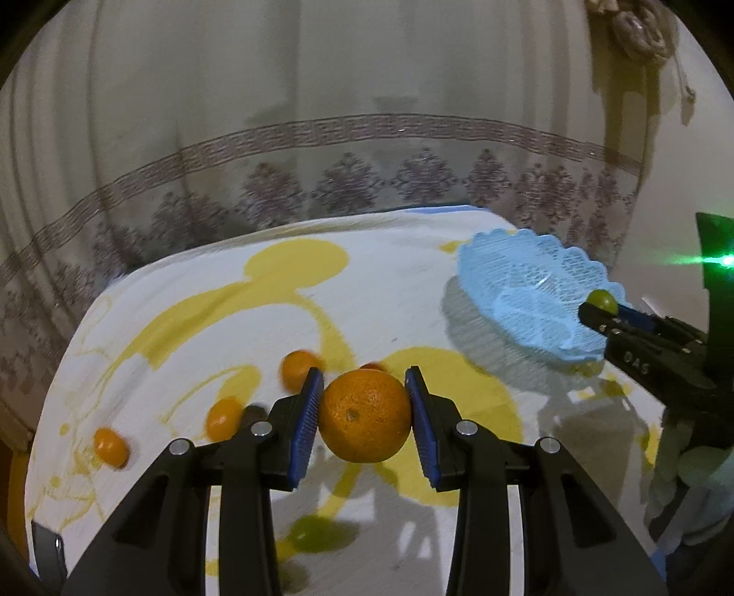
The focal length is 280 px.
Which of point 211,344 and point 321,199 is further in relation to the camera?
point 321,199

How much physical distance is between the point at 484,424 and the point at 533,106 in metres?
0.56

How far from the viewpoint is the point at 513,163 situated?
1.653 ft

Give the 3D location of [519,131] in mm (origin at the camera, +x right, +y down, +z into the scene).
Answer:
(325, -356, 441)

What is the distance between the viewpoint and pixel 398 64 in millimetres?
363

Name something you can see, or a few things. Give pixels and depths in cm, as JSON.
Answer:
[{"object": "bench", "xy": [192, 284], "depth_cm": 35.4}, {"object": "orange", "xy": [365, 415], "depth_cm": 8.9}]

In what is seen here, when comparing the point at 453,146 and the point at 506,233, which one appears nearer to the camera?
the point at 506,233

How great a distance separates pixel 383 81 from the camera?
382mm

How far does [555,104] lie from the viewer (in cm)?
37.7

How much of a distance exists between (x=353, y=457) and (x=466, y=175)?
596 millimetres

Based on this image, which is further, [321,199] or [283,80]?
[321,199]

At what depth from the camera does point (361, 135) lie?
0.44 meters

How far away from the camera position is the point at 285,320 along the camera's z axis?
0.999 ft

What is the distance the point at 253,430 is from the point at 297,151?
48.3 centimetres

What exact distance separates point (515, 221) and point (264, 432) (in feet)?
2.08

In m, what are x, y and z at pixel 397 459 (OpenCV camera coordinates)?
(0.026, 0.119, 0.189)

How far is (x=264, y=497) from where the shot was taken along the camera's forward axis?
50 millimetres

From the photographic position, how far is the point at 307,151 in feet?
1.44
